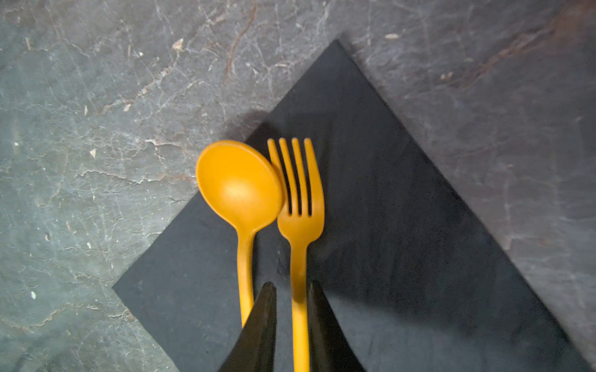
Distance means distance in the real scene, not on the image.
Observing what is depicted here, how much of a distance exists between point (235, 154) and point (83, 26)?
0.119 metres

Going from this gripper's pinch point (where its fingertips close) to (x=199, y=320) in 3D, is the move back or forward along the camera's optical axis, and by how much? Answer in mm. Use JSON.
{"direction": "forward", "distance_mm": 39}

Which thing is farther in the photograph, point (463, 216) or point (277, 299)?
point (277, 299)

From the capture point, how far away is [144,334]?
0.515ft

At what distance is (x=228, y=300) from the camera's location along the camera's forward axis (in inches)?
4.86

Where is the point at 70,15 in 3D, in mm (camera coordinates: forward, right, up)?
(116, -124, 85)

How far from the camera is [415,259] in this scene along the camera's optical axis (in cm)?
9.1

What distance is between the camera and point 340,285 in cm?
10.3

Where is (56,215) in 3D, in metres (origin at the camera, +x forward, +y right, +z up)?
(0.156, -0.177, -0.027)

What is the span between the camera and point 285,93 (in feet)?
0.307

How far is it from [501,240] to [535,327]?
37mm

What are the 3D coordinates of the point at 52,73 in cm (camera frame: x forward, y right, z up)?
(12.9, -14.8, 6.1)

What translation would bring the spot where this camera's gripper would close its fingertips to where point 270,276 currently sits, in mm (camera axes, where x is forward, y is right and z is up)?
(18, -11, 1)

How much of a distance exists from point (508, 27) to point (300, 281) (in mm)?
120

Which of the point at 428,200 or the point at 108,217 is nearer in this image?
the point at 428,200

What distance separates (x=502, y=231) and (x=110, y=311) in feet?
0.820

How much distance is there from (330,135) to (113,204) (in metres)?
0.146

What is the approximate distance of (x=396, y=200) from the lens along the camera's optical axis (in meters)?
0.088

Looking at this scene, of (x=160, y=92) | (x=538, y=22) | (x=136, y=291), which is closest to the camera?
(x=538, y=22)

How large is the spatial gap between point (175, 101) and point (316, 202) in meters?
0.088

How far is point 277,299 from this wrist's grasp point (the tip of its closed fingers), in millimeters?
23

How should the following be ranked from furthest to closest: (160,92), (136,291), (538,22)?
1. (136,291)
2. (160,92)
3. (538,22)

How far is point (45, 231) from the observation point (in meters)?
0.164

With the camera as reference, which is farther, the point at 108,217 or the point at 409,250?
the point at 108,217

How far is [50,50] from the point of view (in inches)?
4.93

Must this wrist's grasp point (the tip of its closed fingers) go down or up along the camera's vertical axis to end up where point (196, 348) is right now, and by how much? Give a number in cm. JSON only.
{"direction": "down", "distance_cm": 5.6}

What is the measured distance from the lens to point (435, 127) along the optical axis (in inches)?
3.19
